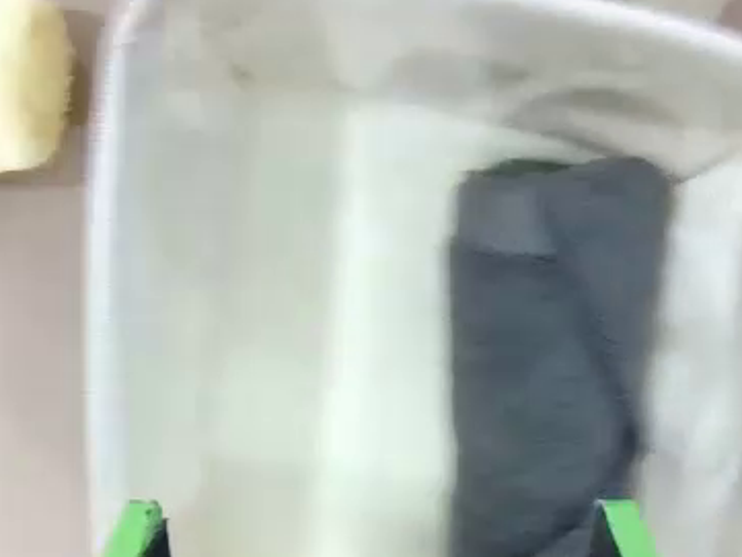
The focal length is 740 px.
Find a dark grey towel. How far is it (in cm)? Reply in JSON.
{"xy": [547, 364], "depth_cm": 24.6}
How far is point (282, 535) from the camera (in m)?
0.34
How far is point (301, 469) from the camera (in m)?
0.33
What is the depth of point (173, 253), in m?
0.25
